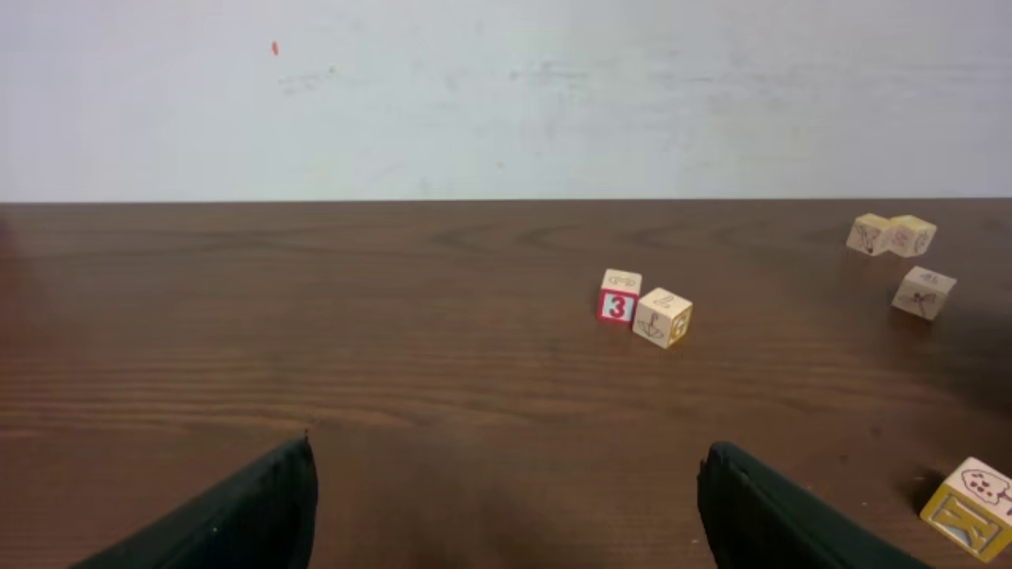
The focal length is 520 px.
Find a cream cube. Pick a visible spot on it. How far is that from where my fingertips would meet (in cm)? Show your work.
Where the fingertips would meet: pixel (504, 467), depth ≈ 9.5 cm
Cream cube: pixel (924, 291), depth ≈ 41.0 cm
Ahead = object depth - fingertip depth = 41.0 - 9.5 = 31.5 cm
Right of the fingertips ≈ 33.5 cm
Down from the fingertips ≈ -2.9 cm
Distance = sqrt(ahead^2 + right^2 + down^2) = sqrt(31.5^2 + 33.5^2 + (-2.9)^2) = 46.1 cm
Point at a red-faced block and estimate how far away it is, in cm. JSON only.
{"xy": [622, 296], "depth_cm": 39.5}
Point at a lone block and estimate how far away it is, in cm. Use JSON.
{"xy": [973, 506], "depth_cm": 24.4}
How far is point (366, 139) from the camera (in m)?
0.57
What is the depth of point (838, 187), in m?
0.62
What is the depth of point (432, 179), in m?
0.60
